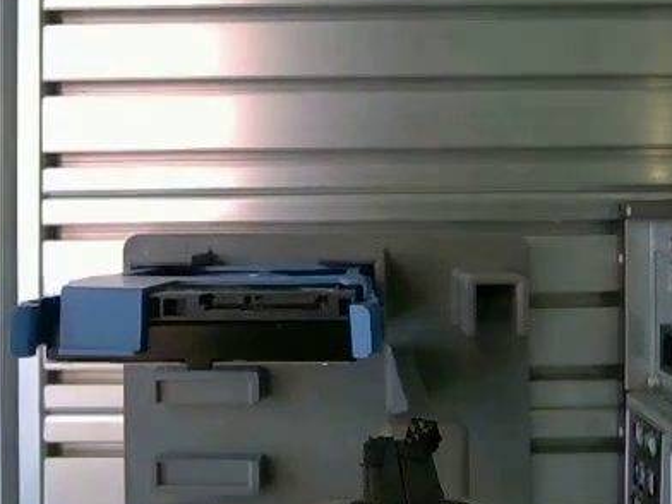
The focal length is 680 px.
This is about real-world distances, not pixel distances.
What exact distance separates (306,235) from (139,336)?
16.2cm

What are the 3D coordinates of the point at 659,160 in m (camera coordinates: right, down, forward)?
(0.178, -0.050, 0.364)

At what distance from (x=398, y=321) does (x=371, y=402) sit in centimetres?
4.5

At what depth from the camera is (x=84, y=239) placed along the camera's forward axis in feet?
1.240

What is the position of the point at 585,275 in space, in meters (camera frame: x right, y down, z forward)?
(0.137, 0.013, 0.368)

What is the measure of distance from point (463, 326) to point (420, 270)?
4.3 centimetres

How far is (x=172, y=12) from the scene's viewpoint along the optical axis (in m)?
0.368

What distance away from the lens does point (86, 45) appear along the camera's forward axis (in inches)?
14.61

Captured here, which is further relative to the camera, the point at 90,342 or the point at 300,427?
the point at 300,427

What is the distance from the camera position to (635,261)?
357mm

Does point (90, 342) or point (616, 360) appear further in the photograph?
point (616, 360)

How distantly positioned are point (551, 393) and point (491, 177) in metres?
0.122

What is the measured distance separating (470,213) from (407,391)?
0.101m

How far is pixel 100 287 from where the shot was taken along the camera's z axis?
218 millimetres

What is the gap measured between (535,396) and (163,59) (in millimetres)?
276

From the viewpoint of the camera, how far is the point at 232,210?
373mm

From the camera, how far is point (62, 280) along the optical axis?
379 millimetres

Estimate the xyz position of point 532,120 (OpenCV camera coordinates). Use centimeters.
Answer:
(10.8, -7.2, 36.5)

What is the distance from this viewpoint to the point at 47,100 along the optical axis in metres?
0.373

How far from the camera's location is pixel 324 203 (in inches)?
14.61

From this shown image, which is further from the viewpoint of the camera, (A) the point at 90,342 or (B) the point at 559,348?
(B) the point at 559,348
